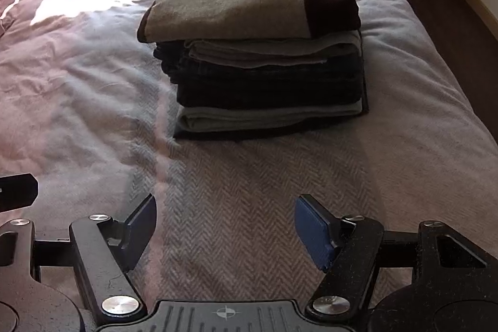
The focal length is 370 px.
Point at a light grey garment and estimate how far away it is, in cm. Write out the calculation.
Pixel: (240, 52)
Edges: (190, 55), (360, 46)
Span in the image = √((360 − 190)² + (55 − 46)²) = 170 px
Actual span ≈ 22.1 cm
Distance from the camera = focal length × actual span / span in the image = 370 × 22.1 / 170 = 48.1 cm
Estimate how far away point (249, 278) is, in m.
0.418
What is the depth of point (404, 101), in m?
0.522
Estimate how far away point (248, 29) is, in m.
0.432
